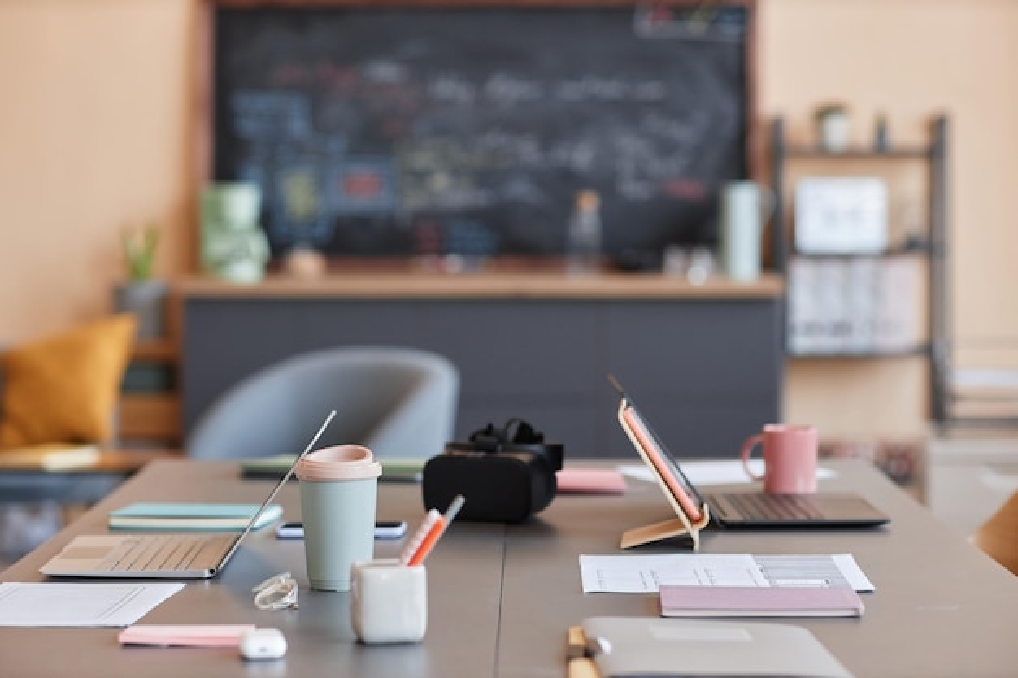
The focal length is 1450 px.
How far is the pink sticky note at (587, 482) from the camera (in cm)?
223.2
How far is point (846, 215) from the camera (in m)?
5.027
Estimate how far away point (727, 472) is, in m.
2.385
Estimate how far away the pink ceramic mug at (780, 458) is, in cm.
213.1
